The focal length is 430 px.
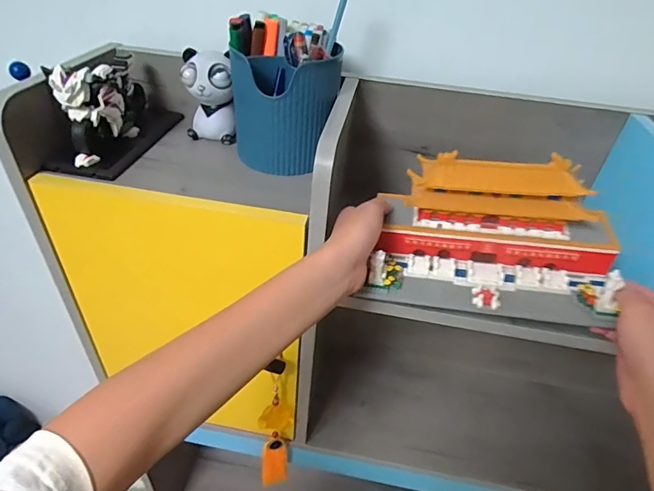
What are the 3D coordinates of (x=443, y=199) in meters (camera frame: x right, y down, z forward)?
(0.110, -0.043, 0.406)

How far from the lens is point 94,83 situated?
1.422ft

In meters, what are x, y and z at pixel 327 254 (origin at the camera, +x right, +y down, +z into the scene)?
(0.000, 0.007, 0.349)

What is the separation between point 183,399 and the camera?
0.920 ft

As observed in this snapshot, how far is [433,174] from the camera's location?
39.5cm

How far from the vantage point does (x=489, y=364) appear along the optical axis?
76.1 cm

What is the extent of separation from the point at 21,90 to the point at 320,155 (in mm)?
304

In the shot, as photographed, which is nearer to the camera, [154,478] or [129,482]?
[129,482]

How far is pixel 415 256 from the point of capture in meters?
0.427

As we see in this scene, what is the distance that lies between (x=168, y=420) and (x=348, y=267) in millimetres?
172

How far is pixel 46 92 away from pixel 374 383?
619 millimetres

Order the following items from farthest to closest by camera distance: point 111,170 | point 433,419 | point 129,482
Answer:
point 433,419, point 111,170, point 129,482

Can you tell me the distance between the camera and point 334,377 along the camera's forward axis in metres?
0.738

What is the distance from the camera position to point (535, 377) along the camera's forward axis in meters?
0.737

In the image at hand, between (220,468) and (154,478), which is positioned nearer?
(154,478)

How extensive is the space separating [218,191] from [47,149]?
194 mm

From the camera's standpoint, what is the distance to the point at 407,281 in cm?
41.9

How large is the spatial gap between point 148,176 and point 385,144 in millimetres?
296

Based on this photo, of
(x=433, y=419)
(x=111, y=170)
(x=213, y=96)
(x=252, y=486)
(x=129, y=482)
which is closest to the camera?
(x=129, y=482)

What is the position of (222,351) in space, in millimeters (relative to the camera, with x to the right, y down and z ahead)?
(-73, 75, 301)

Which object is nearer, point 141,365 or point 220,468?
point 141,365

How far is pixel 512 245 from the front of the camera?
0.407m

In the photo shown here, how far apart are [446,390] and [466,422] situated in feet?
0.190
